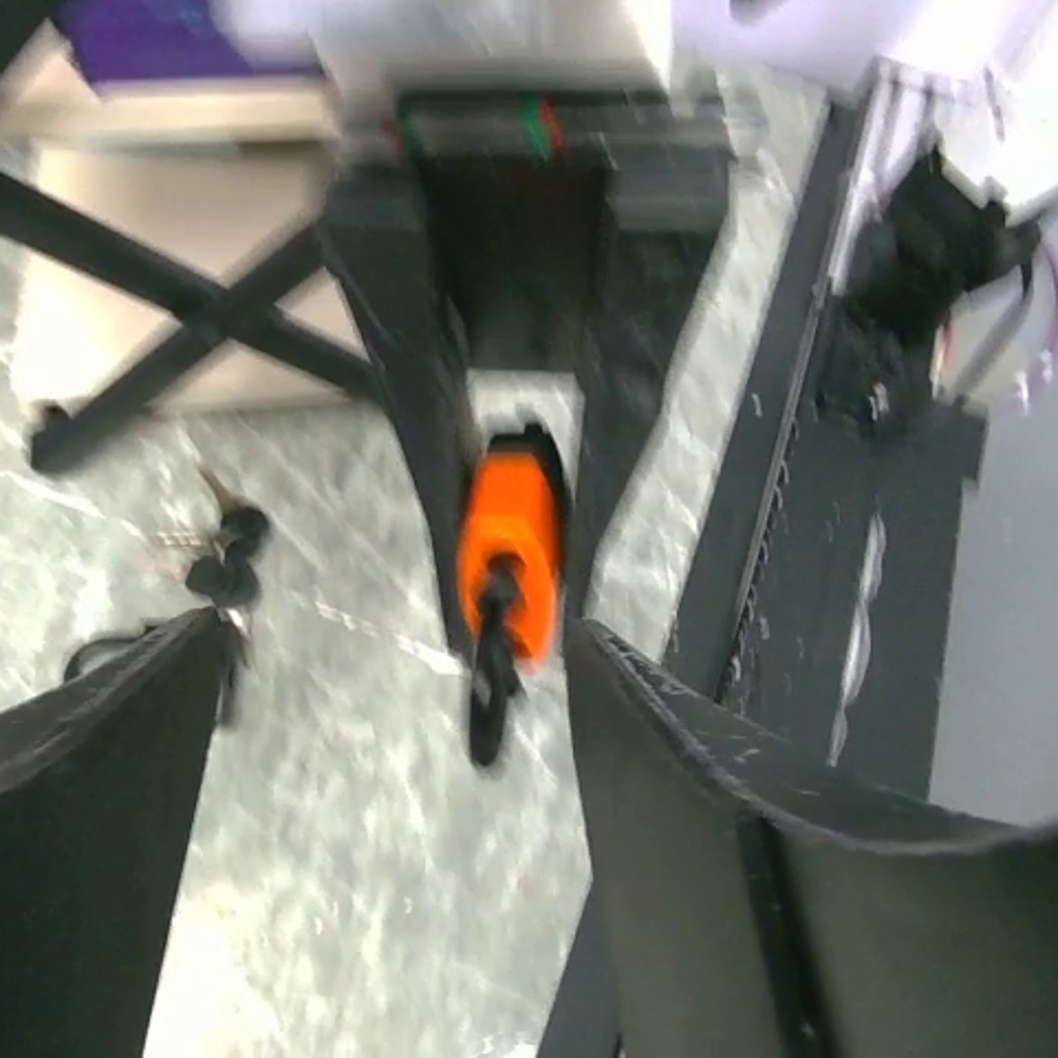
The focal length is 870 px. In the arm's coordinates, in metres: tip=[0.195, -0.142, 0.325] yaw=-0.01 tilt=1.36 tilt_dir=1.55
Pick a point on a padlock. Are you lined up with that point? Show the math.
Padlock: pixel (516, 541)
Where the gripper would land, going straight down: (392, 859)
Offset right in the picture ≈ 0.025 m
Offset up in the picture ≈ 0.029 m
Picture right, in the arm's axes = (cos(yaw), sin(yaw)) = (cos(-0.01), sin(-0.01)) = (1.000, -0.010)
Picture up, in the arm's axes = (-sin(yaw), cos(yaw)) = (0.010, 1.000)
Move = offset right × picture right + offset up × picture up = 0.025 × (1.000, -0.010) + 0.029 × (0.010, 1.000) = (0.025, 0.029) m
Target = tip + move = (0.195, -0.142) + (0.025, 0.029) = (0.220, -0.113) m
Distance to move = √(0.025² + 0.029²) = 0.038 m
Lined up (within 0.02 m)? 0.038 ≥ 0.02, so no
